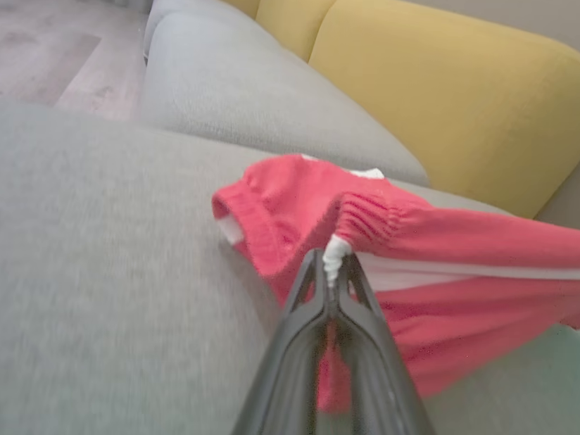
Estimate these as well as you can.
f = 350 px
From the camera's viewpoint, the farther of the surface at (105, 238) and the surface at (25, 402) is the surface at (105, 238).
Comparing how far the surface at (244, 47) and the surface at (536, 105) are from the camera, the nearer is the surface at (536, 105).
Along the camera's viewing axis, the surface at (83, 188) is 8.9 inches out.
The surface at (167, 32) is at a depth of 41.1 inches.
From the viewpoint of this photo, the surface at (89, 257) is 7.1 inches away.
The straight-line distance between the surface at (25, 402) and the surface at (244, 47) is 39.3 inches.
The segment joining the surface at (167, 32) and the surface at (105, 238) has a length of 41.0 inches.
